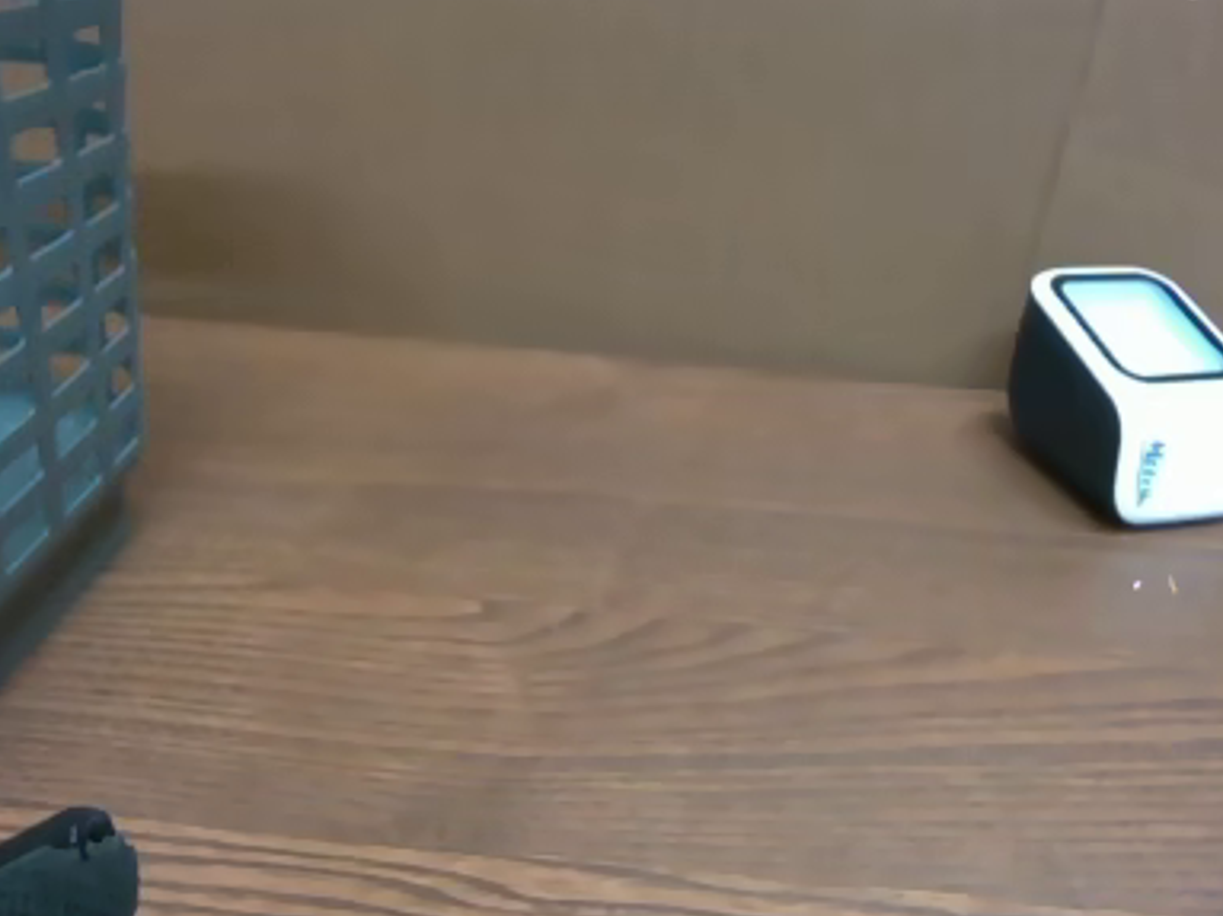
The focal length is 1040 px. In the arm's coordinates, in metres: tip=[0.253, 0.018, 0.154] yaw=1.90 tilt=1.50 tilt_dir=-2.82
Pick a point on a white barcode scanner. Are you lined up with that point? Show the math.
White barcode scanner: pixel (1141, 400)
Going straight down, the gripper lands: below the image
Error right in the image ≈ 0.219 m
Error up in the image ≈ 0.351 m
Image right, in the arm's axes = (cos(yaw), sin(yaw)) = (cos(1.90), sin(1.90)) = (-0.323, 0.946)
Image up, in the arm's axes = (-sin(yaw), cos(yaw)) = (-0.946, -0.323)
Move = error right * image right + error up * image up = 0.219 * (-0.323, 0.946) + 0.351 * (-0.946, -0.323) = (-0.403, 0.094) m
Target = tip + move = (0.253, 0.018) + (-0.403, 0.094) = (-0.150, 0.112) m
Distance to move = sqrt((-0.403)^2 + 0.094^2) = 0.414 m
Lined up (within 0.02 m)? 0.414 >= 0.02, so no
